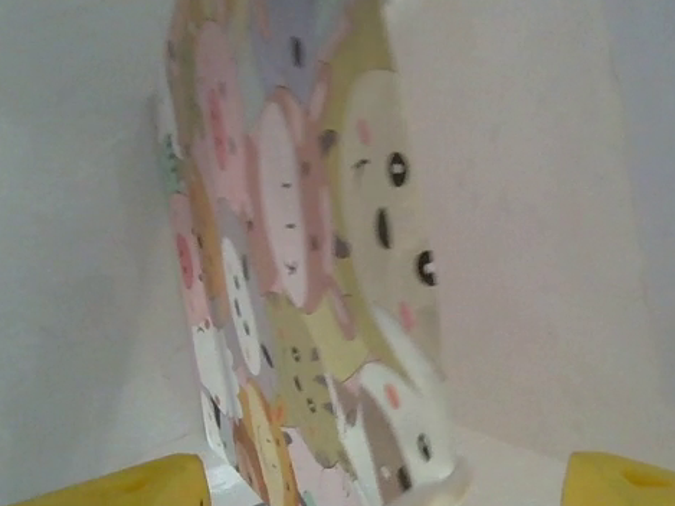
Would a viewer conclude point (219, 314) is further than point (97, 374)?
No

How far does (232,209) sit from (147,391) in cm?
17.6

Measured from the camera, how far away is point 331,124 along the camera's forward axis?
0.11 metres

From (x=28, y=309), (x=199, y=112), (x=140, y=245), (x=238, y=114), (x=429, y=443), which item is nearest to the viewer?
(x=429, y=443)

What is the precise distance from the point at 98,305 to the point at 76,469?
87 mm

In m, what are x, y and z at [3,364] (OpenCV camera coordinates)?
(-0.169, 0.057, 0.295)

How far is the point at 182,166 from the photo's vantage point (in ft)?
0.88

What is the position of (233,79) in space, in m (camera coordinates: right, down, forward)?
(-0.029, -0.049, 0.164)

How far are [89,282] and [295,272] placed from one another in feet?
0.69

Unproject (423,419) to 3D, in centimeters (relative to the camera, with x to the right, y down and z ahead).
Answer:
(1.5, 2.8, 9.4)

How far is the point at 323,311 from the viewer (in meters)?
0.13

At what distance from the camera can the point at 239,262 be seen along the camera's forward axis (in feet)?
0.64

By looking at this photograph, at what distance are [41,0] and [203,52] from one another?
7.06 inches

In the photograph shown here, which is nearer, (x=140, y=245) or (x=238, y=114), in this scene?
(x=238, y=114)

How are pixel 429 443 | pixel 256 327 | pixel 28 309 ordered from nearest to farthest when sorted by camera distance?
1. pixel 429 443
2. pixel 256 327
3. pixel 28 309

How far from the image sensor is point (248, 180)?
16.6 cm

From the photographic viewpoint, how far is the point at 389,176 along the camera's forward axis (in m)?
0.09

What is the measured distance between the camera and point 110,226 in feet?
1.05

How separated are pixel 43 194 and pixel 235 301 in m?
0.16

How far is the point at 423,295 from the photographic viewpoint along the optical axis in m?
0.09

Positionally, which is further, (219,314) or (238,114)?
(219,314)

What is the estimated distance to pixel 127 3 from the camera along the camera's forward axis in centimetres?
33.1
